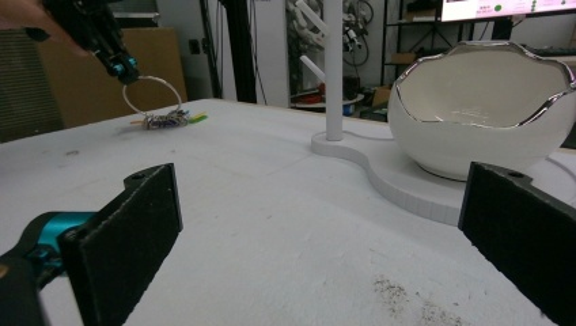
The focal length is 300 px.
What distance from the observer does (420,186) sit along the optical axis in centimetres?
24.1

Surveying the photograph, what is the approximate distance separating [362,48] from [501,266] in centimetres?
377.4

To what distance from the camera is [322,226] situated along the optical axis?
0.22 meters

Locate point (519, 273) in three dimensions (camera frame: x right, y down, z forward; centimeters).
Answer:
(5.7, 2.7, 7.2)

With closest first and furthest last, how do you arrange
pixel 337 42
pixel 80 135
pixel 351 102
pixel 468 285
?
pixel 468 285 < pixel 337 42 < pixel 80 135 < pixel 351 102

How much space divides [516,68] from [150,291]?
1.081 ft

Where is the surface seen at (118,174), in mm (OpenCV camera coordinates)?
(-199, 14, 346)

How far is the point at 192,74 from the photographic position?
233.5 centimetres

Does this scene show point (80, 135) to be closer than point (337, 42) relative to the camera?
No

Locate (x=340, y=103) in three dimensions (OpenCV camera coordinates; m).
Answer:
(0.062, -0.069, 0.349)

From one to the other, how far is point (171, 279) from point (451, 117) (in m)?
0.29

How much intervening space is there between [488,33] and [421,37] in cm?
60.4

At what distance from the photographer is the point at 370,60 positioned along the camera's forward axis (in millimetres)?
3490

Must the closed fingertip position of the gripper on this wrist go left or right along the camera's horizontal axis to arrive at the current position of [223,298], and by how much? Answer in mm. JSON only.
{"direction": "left", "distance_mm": 46}

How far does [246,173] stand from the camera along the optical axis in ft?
1.06

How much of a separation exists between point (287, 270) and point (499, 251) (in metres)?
0.13

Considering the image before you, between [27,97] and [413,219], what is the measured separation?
4290 mm

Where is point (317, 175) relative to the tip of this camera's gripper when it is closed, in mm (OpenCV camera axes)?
(22, 7, 193)

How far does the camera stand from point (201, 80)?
2.29 m

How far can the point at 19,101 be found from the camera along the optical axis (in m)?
3.20

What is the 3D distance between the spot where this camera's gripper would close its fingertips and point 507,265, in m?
0.06

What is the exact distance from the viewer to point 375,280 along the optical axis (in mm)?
171

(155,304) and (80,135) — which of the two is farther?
(80,135)

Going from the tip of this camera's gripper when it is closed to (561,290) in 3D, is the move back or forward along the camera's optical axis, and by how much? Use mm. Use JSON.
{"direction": "back", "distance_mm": 51}

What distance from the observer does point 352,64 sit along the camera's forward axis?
3627 millimetres

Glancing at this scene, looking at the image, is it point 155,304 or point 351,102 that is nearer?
point 155,304

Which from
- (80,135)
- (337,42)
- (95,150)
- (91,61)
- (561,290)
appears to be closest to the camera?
(561,290)
